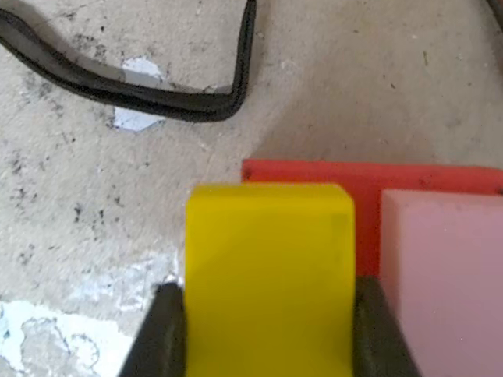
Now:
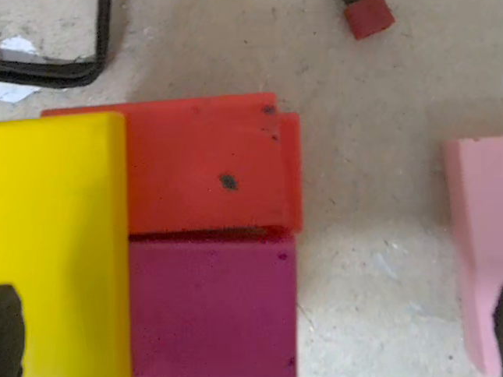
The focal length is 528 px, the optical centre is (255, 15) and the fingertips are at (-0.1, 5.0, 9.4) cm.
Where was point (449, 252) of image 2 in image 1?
out of view
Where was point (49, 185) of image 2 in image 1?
[267, 268]
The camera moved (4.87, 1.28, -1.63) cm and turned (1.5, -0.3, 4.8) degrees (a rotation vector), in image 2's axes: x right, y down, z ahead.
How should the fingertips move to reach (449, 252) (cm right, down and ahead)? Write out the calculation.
In image 1: out of view, so can't triangulate
Depth by eye ≈ 16.3 cm
Right of the camera ≈ 6.0 cm
Down from the camera ≈ 6.9 cm
Offset = (right, down, depth) - fingertips = (6.0, 6.9, 16.3) - (-0.1, 5.0, 9.4) = (6.1, 1.9, 6.9) cm
Between the fingers? no
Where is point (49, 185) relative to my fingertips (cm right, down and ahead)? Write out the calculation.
In image 1: (267, 268)
Lens distortion: small
With the camera's turn undone = (267, 268) rotated by (-1.5, 0.3, -4.8) degrees = (292, 283)
Shift in x = 292 - 49 = 243 px
Pixels from centre = 292 - 255 = 37 px
Depth = (focal length · move right - pixels from centre · move ahead) / shift = (528 · 4.87 - 37 · (-1.63)) / 243 = (2571.36 - (-60.31)) / 243 = 2631.67 / 243 = 10.8 cm
Right of the camera ≈ -4.2 cm
Down from the camera ≈ 3.3 cm
Offset = (right, down, depth) - fingertips = (-4.2, 3.3, 10.8) - (-0.1, 5.0, 9.4) = (-4.1, -1.7, 1.4) cm
Between the fingers? no
